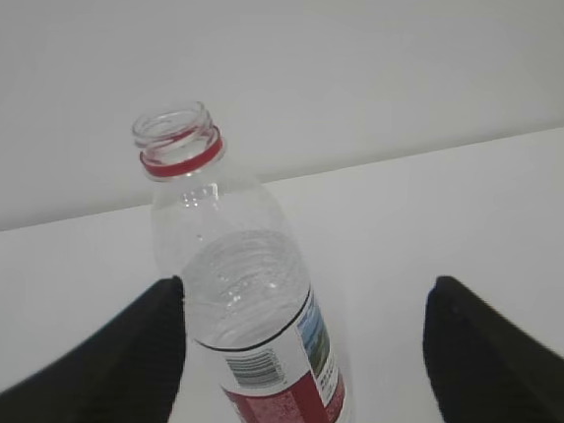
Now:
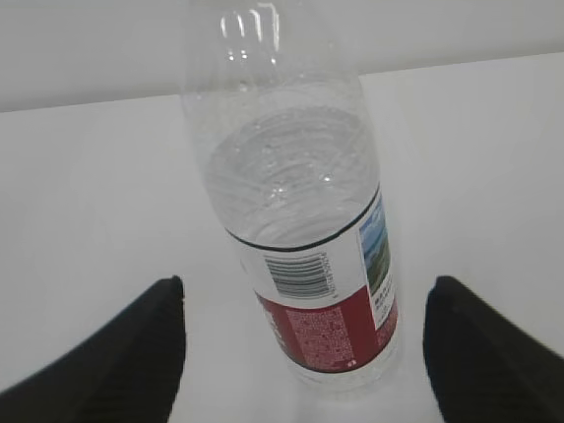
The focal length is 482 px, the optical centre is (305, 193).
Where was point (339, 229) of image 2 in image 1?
[282, 327]
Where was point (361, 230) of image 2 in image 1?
[299, 326]
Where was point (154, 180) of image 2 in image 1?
[119, 288]
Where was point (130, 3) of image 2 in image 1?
[90, 129]
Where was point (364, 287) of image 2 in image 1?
[309, 372]
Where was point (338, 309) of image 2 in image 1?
[289, 393]
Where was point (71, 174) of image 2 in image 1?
[38, 290]
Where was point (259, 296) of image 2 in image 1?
[224, 390]
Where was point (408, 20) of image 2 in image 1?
[336, 126]
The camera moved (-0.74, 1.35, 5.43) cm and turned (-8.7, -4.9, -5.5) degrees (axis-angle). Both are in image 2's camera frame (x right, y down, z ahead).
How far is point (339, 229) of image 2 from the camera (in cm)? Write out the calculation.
Same point in image 1: (282, 327)
Lens distortion: small
With the camera's turn undone = (282, 327) rotated by (8.7, 4.9, 5.5) degrees = (314, 250)
Shift in x = 314 - 339 = -25 px
Pixels from centre = 314 - 305 = 9 px
Depth = (focal length * move right - pixels from centre * move ahead) / shift = (482 * (-0.74) - 9 * 5.43) / (-25) = (-356.68 - 48.87) / (-25) = -405.55 / (-25) = 16.2 cm
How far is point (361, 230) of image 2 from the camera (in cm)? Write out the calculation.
Same point in image 1: (299, 326)
Lens distortion: small
With the camera's turn undone = (299, 326) rotated by (8.7, 4.9, 5.5) degrees = (331, 251)
Shift in x = 331 - 361 = -30 px
Pixels from centre = 331 - 305 = 26 px
Depth = (focal length * move right - pixels from centre * move ahead) / shift = (482 * (-0.74) - 26 * 5.43) / (-30) = (-356.68 - 141.18) / (-30) = -497.86 / (-30) = 16.6 cm
